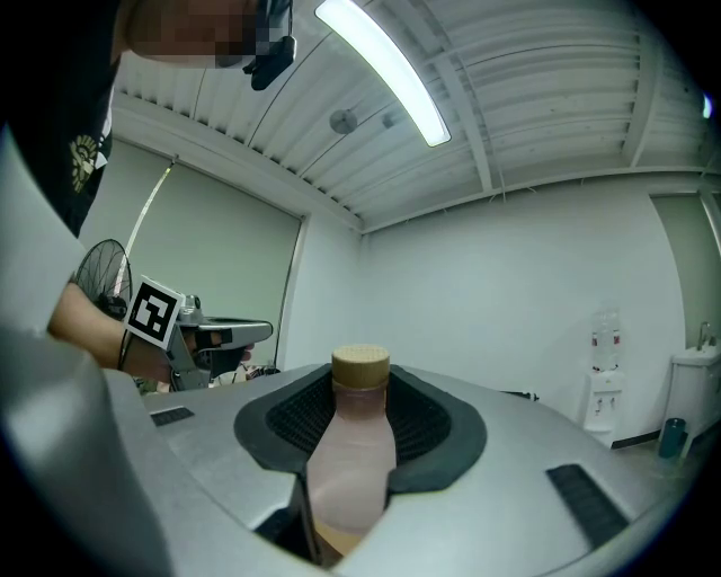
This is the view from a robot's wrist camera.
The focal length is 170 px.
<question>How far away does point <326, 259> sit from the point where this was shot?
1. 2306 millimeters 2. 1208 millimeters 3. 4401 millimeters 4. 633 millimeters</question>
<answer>1.</answer>
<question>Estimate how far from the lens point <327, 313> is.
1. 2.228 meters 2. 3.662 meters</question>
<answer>1.</answer>
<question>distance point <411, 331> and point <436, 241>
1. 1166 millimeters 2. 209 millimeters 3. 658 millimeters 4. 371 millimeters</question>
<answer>1.</answer>
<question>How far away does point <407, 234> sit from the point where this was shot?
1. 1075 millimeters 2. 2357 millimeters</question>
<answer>2.</answer>
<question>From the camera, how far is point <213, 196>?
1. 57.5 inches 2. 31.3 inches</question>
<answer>1.</answer>
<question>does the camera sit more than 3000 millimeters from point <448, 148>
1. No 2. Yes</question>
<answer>1.</answer>
